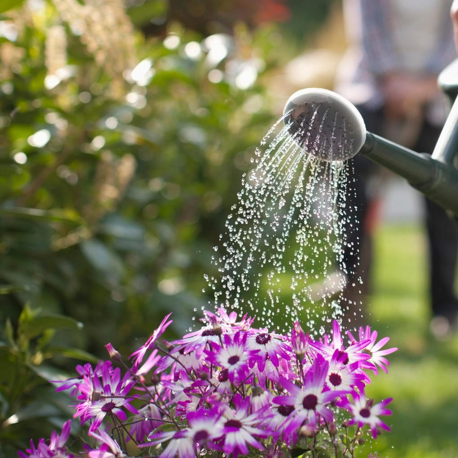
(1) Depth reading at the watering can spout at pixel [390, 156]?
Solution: about 1.40 meters
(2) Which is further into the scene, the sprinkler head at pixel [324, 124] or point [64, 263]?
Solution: point [64, 263]
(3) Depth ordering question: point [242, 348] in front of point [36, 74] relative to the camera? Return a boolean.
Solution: true
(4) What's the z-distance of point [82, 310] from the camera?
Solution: about 1.85 meters
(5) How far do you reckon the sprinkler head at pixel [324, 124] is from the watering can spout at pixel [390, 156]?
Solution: about 0.10 meters
